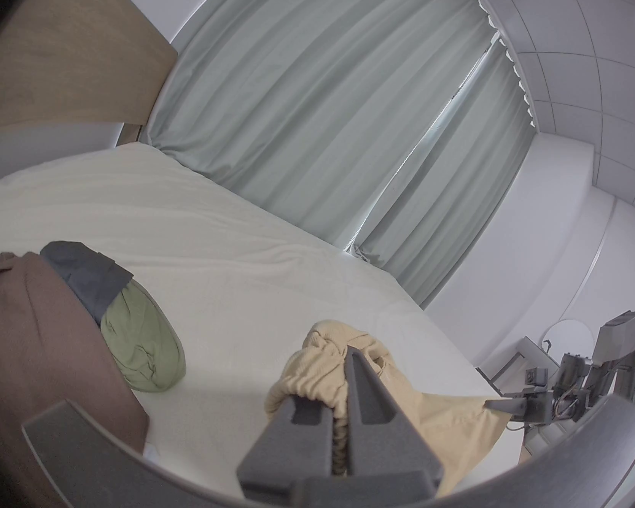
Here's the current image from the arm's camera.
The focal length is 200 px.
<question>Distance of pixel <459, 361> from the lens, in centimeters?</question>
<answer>77.4</answer>
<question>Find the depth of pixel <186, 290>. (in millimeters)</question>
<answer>331</answer>
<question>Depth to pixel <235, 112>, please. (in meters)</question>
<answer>0.818</answer>
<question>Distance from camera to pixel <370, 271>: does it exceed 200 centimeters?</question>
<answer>no</answer>
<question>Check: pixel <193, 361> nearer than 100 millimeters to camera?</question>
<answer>no</answer>
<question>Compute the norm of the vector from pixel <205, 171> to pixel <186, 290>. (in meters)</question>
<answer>0.827</answer>
